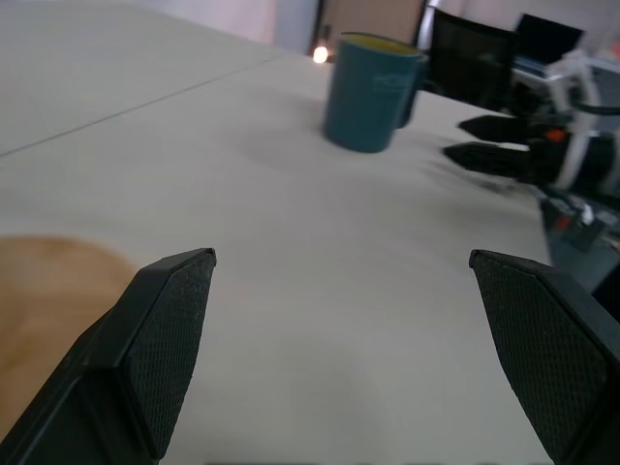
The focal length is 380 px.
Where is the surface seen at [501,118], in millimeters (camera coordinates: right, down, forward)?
(201, -122, 399)

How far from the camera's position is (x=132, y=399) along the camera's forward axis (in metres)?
0.060

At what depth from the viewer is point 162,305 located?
0.069m

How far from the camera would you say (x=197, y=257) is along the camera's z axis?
0.092m

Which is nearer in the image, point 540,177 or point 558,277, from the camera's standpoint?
point 558,277

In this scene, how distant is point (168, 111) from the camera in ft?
1.219

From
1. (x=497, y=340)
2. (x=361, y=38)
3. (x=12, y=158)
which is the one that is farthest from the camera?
(x=361, y=38)

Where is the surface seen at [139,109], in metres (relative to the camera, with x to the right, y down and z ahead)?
(-0.164, -0.119, 0.364)

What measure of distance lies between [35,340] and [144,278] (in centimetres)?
12.2

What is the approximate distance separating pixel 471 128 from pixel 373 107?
0.450 feet

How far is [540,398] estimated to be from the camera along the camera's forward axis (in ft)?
0.232

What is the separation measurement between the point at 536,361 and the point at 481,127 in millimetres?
392

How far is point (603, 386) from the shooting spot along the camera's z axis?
63 mm

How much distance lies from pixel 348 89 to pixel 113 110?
0.714 feet

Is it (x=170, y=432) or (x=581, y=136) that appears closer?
(x=170, y=432)

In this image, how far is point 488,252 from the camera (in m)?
0.098

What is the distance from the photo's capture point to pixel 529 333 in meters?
0.075

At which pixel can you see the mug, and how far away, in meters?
(371, 91), 0.340 meters
